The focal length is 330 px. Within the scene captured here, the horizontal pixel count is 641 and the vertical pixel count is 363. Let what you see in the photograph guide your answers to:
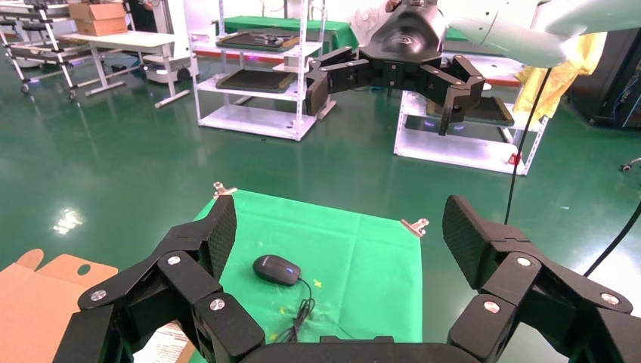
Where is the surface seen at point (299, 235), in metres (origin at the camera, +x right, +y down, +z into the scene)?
(-0.052, 0.121, 0.796)

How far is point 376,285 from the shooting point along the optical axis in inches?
27.15

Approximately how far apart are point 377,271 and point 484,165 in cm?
186.9

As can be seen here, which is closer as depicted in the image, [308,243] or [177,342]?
[177,342]

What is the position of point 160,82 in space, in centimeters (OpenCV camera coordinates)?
(-166.7, -107.2, 339.2)

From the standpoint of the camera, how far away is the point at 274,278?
2.178ft

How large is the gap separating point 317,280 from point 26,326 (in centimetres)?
52.3

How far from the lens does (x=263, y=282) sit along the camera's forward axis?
0.678 meters

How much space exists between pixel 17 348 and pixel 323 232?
1.943ft

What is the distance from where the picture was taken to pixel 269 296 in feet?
2.142

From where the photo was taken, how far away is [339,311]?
63.4cm

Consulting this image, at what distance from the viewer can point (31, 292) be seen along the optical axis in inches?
24.58

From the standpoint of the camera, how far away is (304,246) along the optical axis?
2.525 feet

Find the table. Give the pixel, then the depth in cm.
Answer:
(340, 242), 78.4 cm

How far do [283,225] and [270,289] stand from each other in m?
0.191

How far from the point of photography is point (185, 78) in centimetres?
348.0
